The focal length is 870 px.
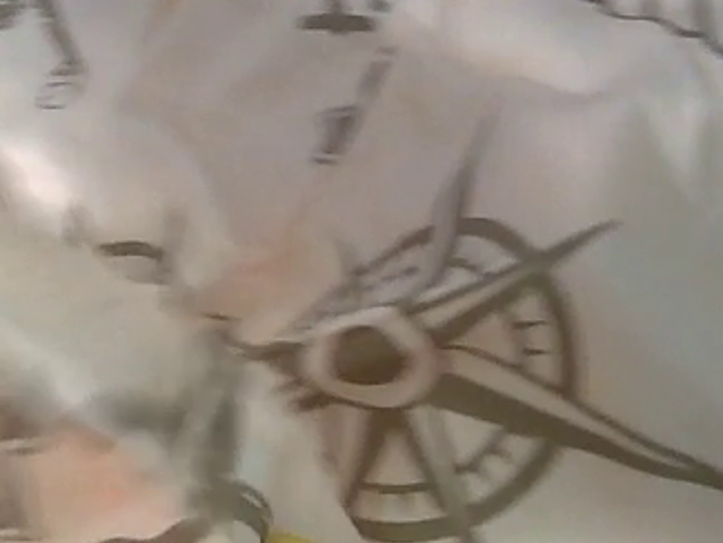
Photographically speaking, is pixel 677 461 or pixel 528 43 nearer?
pixel 677 461

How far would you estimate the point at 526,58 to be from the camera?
0.639 ft

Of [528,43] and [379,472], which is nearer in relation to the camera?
[379,472]

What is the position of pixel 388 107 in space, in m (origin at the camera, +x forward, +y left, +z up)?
(0.207, -0.006, 0.039)

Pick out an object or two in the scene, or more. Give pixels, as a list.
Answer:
- t-shirt (192, 395)

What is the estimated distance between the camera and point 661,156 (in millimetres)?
177

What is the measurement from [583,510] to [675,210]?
60 millimetres

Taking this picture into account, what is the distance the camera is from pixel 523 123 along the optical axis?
186 millimetres

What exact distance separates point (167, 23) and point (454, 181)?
0.106 metres

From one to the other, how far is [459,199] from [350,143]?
1.54 inches

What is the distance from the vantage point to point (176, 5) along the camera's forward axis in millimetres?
241

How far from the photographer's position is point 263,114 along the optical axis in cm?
22.1

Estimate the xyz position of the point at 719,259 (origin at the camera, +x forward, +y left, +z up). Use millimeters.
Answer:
(172, -66, 2)

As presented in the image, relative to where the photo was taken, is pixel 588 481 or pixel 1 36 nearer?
pixel 588 481

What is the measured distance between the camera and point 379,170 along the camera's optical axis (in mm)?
201

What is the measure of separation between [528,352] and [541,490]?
23 mm

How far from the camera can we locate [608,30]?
190mm

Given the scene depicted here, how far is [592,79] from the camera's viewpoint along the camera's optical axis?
7.34 inches
